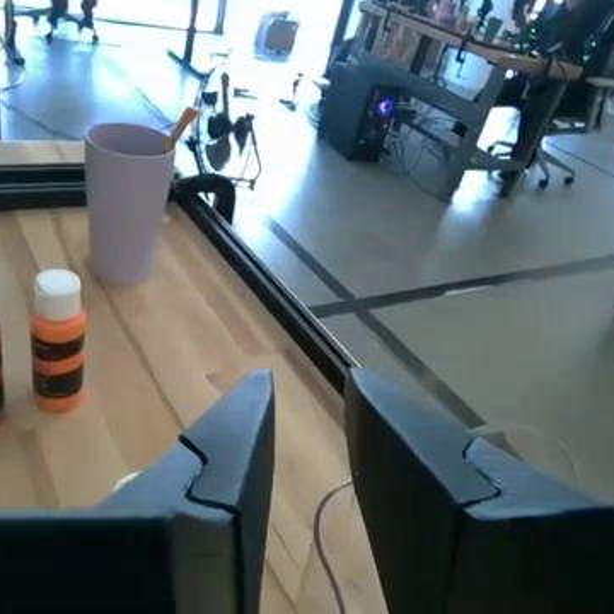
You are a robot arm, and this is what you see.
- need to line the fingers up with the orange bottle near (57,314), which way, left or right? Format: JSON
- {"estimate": "left"}
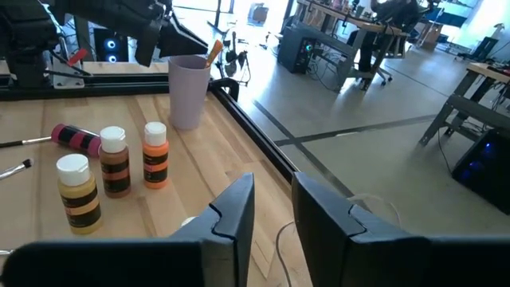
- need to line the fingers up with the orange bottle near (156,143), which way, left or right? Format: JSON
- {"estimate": "left"}
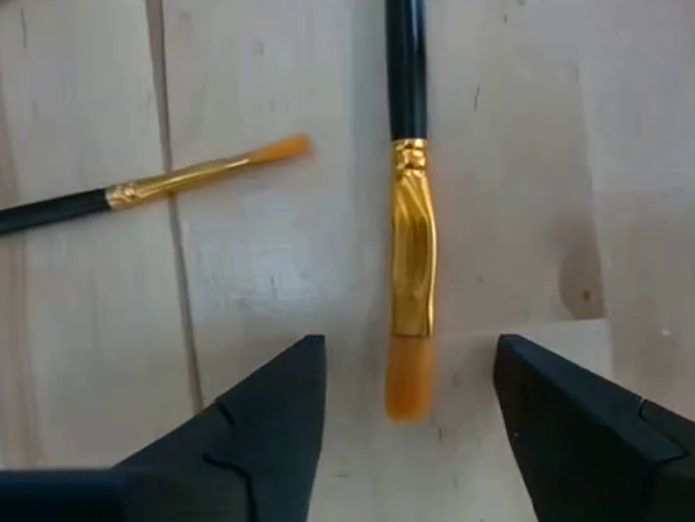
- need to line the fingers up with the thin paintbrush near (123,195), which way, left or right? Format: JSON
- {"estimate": "left"}
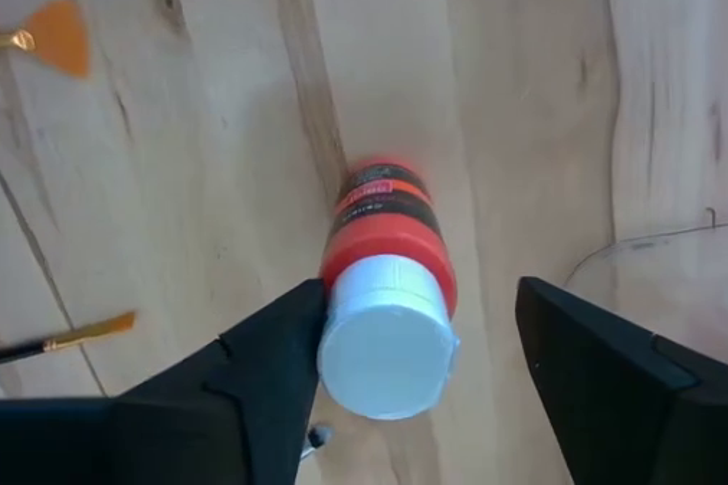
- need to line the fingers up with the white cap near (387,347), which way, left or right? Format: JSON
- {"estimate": "left"}
